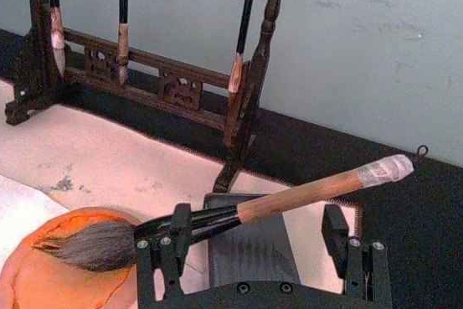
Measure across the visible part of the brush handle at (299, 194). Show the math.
Physical span ≈ 11.6 cm
Opposite edges: (238, 212), (412, 163)
Span in the image = √((412 - 238)² + (212 - 163)²) = 181 px
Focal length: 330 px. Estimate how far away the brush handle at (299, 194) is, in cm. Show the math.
Distance = focal length · physical span / span in the image = 330 · 11.6 / 181 = 21.1 cm
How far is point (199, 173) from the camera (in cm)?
35.1
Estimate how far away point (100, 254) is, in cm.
22.8
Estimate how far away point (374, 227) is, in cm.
32.5
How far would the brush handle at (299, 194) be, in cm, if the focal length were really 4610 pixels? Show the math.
Distance = focal length · physical span / span in the image = 4610 · 11.6 / 181 = 295.4 cm
